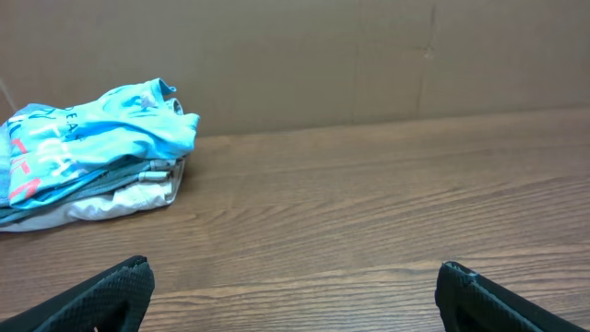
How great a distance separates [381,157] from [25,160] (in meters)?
0.498

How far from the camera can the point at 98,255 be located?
33.7 cm

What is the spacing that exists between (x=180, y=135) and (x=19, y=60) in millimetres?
399

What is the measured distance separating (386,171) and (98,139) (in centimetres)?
40.7

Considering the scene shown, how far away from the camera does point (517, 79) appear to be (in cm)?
64.0

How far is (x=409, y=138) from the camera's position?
56.8 cm

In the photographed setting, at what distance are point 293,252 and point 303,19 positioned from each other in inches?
16.27

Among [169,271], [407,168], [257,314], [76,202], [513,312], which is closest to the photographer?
[513,312]

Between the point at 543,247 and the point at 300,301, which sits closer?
the point at 300,301

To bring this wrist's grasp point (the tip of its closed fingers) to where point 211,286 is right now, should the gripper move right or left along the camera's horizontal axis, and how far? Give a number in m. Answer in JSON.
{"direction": "left", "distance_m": 0.083}

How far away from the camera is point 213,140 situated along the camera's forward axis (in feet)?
1.952

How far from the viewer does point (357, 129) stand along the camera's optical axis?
617 mm

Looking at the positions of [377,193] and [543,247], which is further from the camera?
[377,193]

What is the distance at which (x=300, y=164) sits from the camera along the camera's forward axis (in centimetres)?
50.1

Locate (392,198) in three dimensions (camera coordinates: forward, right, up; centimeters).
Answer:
(41.0, 13.1, -4.3)

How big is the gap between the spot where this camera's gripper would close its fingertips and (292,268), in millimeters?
227

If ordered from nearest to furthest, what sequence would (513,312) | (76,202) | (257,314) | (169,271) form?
(513,312) → (257,314) → (169,271) → (76,202)

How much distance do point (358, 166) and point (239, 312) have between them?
0.296 meters

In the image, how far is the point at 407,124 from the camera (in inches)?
24.81

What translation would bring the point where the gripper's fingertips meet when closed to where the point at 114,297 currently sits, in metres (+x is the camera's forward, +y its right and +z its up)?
(-0.018, -0.046, 0.000)

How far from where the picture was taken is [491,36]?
588mm

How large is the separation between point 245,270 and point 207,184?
18.6 centimetres

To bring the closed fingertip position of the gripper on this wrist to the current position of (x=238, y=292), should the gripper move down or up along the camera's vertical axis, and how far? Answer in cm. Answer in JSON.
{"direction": "down", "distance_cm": 8.8}

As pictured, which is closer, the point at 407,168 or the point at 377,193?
the point at 377,193

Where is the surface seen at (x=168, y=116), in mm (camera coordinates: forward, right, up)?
(418, -180, 71)

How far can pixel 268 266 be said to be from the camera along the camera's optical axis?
31.6 cm

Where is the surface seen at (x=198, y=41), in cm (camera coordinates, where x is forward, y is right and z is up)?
(53.7, -17.6, 22.6)
